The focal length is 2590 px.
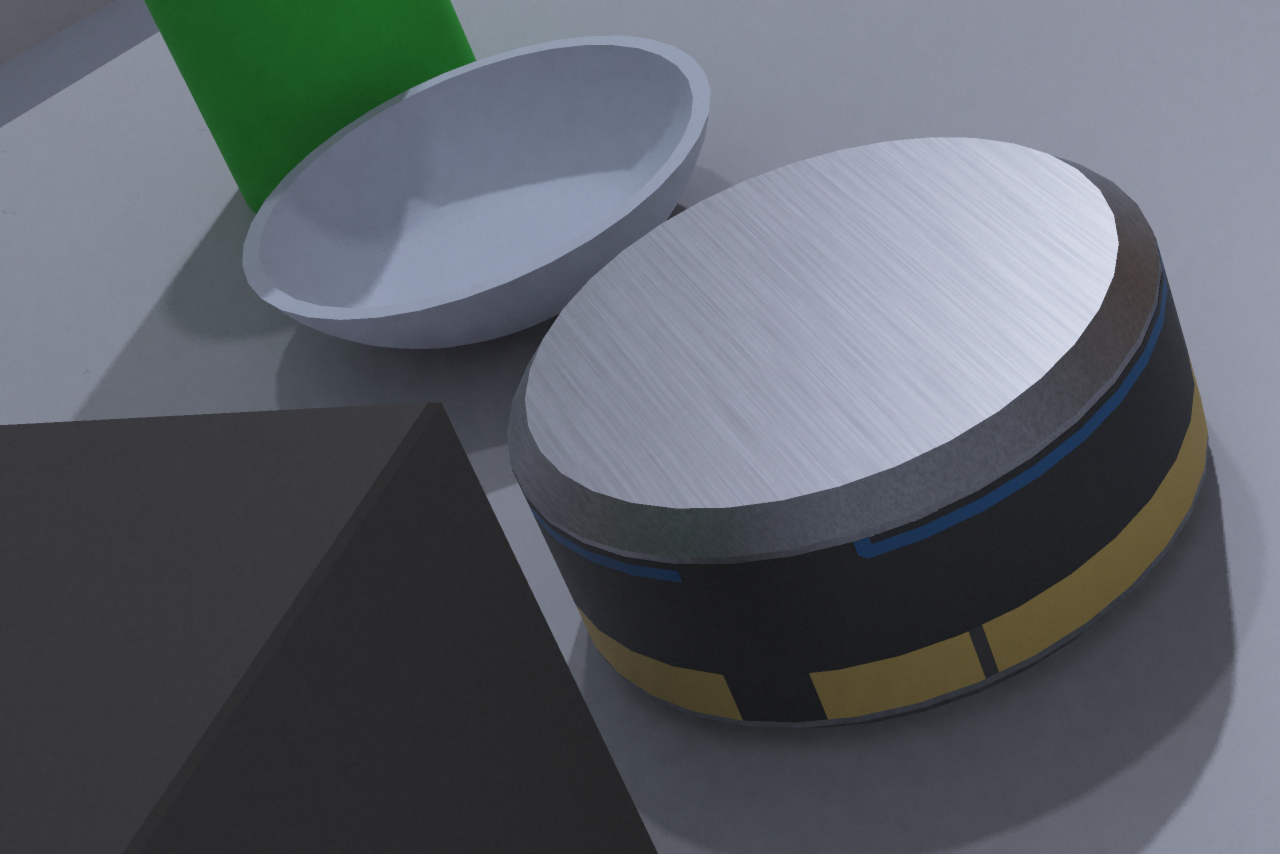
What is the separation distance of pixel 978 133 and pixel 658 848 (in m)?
0.155

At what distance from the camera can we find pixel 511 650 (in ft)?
0.847

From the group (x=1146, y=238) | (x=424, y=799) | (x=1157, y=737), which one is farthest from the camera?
(x=1146, y=238)

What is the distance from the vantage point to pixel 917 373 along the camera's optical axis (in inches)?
11.94

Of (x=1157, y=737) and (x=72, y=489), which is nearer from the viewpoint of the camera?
(x=72, y=489)

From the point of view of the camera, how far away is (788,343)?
0.318m

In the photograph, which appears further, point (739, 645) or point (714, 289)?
point (714, 289)

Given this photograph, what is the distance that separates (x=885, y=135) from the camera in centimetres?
42.6

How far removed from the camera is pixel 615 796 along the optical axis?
0.275m

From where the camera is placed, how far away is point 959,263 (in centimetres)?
31.9

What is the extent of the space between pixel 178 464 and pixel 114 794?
4.9 centimetres

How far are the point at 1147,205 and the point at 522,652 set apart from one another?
0.159 meters

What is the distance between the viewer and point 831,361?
31.2 centimetres

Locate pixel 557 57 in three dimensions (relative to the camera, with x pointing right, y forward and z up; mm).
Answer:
(-14, 448, 64)

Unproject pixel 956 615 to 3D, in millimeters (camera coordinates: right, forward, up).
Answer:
(36, 297, -22)

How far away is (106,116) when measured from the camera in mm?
550

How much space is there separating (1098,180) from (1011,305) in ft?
0.094
